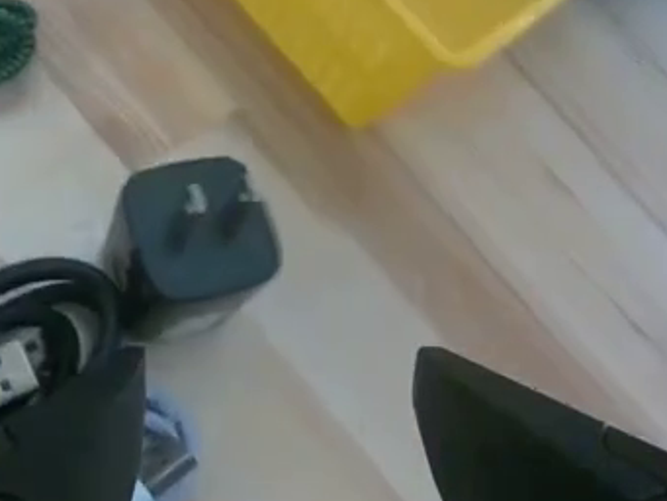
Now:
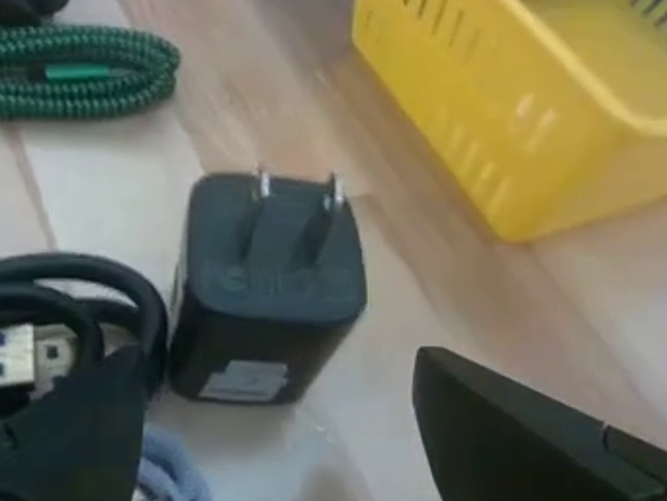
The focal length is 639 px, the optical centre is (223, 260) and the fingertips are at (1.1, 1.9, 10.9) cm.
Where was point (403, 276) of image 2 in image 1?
[278, 180]
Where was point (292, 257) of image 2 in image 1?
[215, 237]
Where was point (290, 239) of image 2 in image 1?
[212, 221]
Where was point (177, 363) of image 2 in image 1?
[131, 319]
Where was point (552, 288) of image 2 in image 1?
[392, 159]
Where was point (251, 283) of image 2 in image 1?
[192, 268]
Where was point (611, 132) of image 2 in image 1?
[434, 61]
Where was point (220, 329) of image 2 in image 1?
[173, 305]
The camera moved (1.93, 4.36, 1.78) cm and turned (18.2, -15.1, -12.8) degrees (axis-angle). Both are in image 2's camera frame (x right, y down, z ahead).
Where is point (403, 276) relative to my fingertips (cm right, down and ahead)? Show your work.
In image 1: (278, 180)
Lens distortion: small
Without the rotation = (278, 180) rotated by (-18.2, 15.1, 12.8) degrees = (452, 421)
Disparity in y = 421 - 276 = 145 px
Pixels from centre = 421 - 260 = 161 px
Depth = (focal length * move down - pixels from centre * move ahead) / disparity = (639 * 4.36 - 161 * 1.78) / 145 = (2786.04 - 286.58) / 145 = 2499.46 / 145 = 17.2 cm
Right of the camera = (x - centre x) * depth / focal length = (403 - 223) * 17.2 / 639 = 4.8 cm
Down from the camera = (y - centre y) * depth / focal length = (276 - 260) * 17.2 / 639 = 0.4 cm
From the fingertips = (right, down, depth) - fingertips = (4.8, 0.4, 17.2) - (1.1, 1.9, 10.9) = (3.7, -1.5, 6.3) cm
Is that point where the fingertips would close? no
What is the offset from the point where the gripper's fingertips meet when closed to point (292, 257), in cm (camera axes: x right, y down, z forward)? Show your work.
In image 1: (215, 237)
Lens distortion: small
Without the rotation = (215, 237) rotated by (-18.2, 15.1, 12.8) degrees = (372, 466)
Disparity in y = 466 - 257 = 209 px
Pixels from centre = 466 - 260 = 206 px
Depth = (focal length * move down - pixels from centre * move ahead) / disparity = (639 * 4.36 - 206 * 1.78) / 209 = (2786.04 - 366.68) / 209 = 2419.36 / 209 = 11.6 cm
Right of the camera = (x - centre x) * depth / focal length = (292 - 223) * 11.6 / 639 = 1.3 cm
Down from the camera = (y - centre y) * depth / focal length = (257 - 260) * 11.6 / 639 = -0.1 cm
From the fingertips = (right, down, depth) - fingertips = (1.3, -0.1, 11.6) - (1.1, 1.9, 10.9) = (0.2, -2.0, 0.7) cm
Is that point where the fingertips would close? maybe
